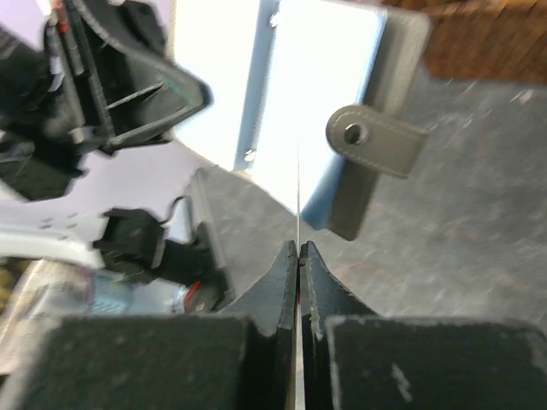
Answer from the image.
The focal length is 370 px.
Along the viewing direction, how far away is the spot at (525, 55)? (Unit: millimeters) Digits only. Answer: 210
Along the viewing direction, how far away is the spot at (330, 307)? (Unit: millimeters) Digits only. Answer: 81
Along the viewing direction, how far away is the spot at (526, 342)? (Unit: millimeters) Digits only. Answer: 31
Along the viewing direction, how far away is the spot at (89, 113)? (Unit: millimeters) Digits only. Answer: 263
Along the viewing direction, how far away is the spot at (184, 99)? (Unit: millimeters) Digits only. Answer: 221
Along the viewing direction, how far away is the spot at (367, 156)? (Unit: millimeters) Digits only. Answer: 146
